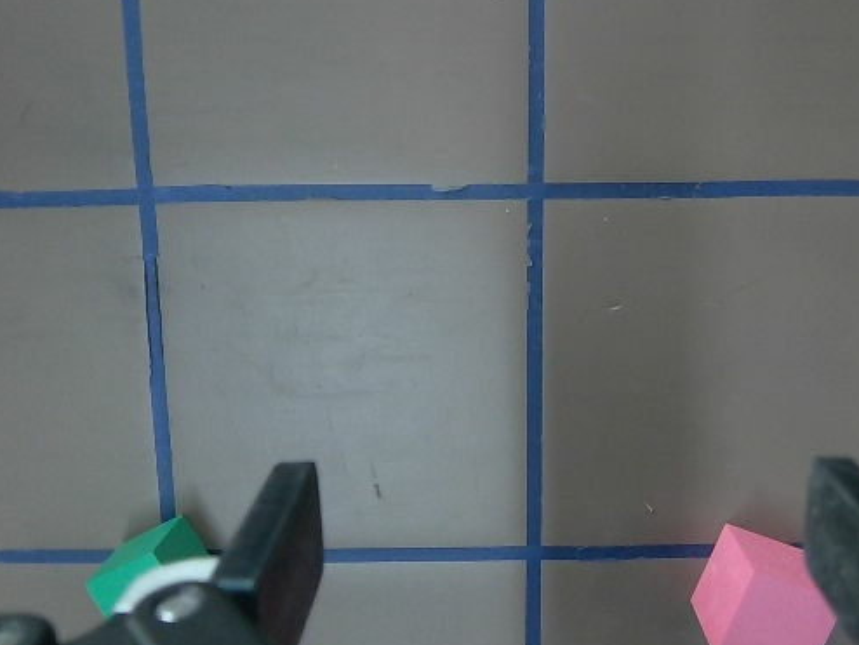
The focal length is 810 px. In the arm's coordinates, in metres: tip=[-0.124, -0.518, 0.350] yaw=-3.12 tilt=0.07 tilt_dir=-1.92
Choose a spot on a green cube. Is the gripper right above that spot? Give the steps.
Green cube: pixel (167, 543)
Spot straight below the gripper: (521, 264)
Gap right in the image ≈ -0.220 m
Gap up in the image ≈ -0.164 m
Image right, in the arm's axes = (cos(yaw), sin(yaw)) = (cos(-3.12), sin(-3.12)) = (-1.000, -0.022)
Image up, in the arm's axes = (-sin(yaw), cos(yaw)) = (0.022, -1.000)
Move = gap right × image right + gap up × image up = -0.220 × (-1.000, -0.022) + (-0.164) × (0.022, -1.000) = (0.216, 0.169) m
Target = tip + move = (-0.124, -0.518) + (0.216, 0.169) = (0.092, -0.349) m
Length of the move = √(0.216² + 0.169²) = 0.274 m
Lined up (within 0.02 m)? 0.274 ≥ 0.02, so no
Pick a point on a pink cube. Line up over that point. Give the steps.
Pink cube: pixel (765, 619)
Spot straight below the gripper: (521, 264)
Gap right in the image ≈ 0.138 m
Gap up in the image ≈ -0.202 m
Image right, in the arm's axes = (cos(yaw), sin(yaw)) = (cos(-3.12), sin(-3.12)) = (-1.000, -0.022)
Image up, in the arm's axes = (-sin(yaw), cos(yaw)) = (0.022, -1.000)
Move = gap right × image right + gap up × image up = 0.138 × (-1.000, -0.022) + (-0.202) × (0.022, -1.000) = (-0.142, 0.199) m
Target = tip + move = (-0.124, -0.518) + (-0.142, 0.199) = (-0.266, -0.319) m
Length of the move = √((-0.142)² + 0.199²) = 0.244 m
Lined up before moving (within 0.02 m)? 0.244 ≥ 0.02, so no
